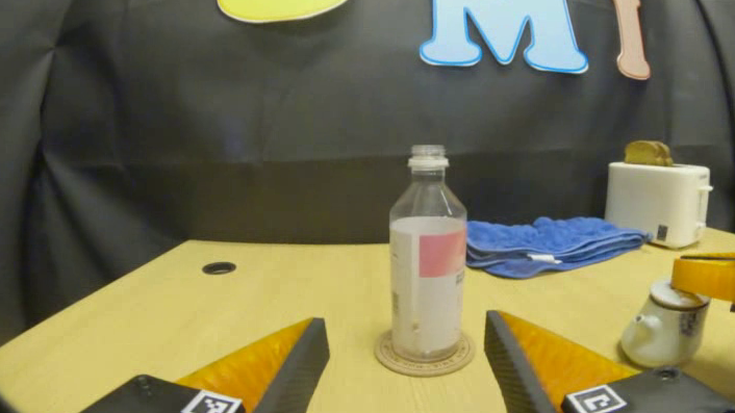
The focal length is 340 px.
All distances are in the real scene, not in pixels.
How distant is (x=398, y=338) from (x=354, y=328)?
0.275ft

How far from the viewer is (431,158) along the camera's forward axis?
9.83 inches

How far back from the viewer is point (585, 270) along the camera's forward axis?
45.1cm

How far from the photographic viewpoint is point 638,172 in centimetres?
52.8

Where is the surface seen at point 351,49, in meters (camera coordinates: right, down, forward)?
(-0.038, -0.355, 0.597)

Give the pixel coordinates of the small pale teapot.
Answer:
[664,328]

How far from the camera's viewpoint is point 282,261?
585 millimetres

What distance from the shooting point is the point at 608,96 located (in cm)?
61.1

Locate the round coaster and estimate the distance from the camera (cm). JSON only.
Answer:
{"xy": [424, 355], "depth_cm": 27.5}

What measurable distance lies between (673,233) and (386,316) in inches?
22.84

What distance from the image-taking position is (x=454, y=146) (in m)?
0.634

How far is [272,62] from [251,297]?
1.647ft

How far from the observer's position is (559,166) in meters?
0.644

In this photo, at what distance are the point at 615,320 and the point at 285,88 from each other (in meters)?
0.697

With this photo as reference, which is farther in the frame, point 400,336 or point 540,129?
point 540,129

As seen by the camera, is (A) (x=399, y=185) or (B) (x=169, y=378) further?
(A) (x=399, y=185)

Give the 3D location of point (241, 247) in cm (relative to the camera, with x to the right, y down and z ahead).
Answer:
(-26.5, 10.0, 65.9)

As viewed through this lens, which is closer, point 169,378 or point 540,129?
point 169,378

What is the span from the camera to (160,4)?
1.844 feet

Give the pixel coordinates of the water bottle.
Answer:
(428, 263)
